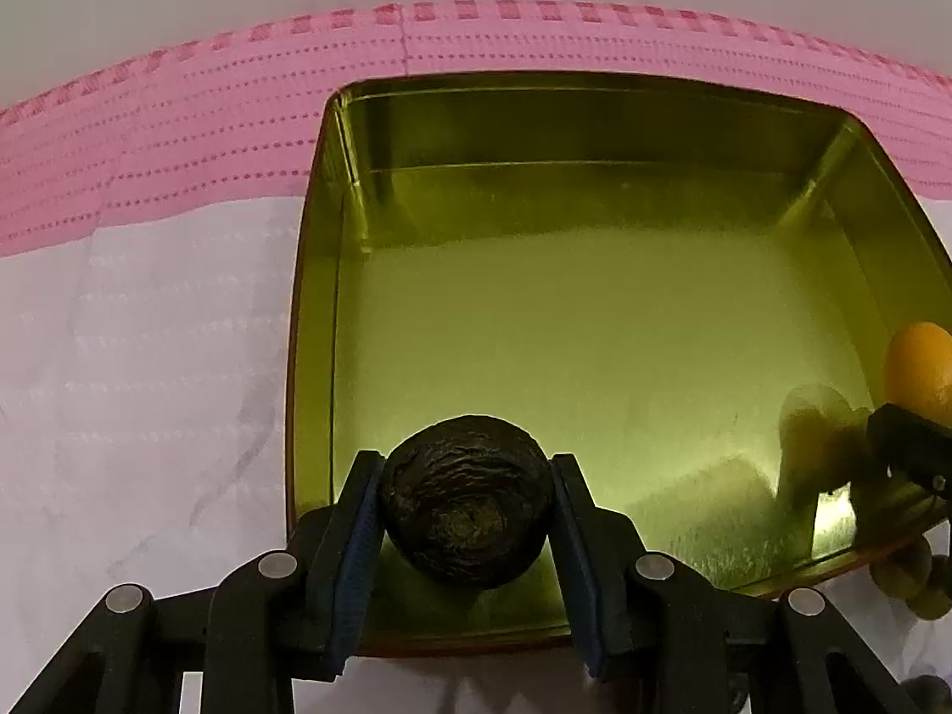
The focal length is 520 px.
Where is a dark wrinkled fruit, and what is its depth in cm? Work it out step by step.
Location: (466, 508)
Edges: (386, 523), (554, 485)
Size in pixels = sqrt((554 - 386)^2 + (523 - 485)^2) = 172 px
Actual size: about 3.6 cm
Depth = focal length * actual size / size in pixels = 520 * 3.6 / 172 = 10.9 cm
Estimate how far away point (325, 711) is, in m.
0.119
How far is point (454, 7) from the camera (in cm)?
27.5
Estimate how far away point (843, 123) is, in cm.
18.3
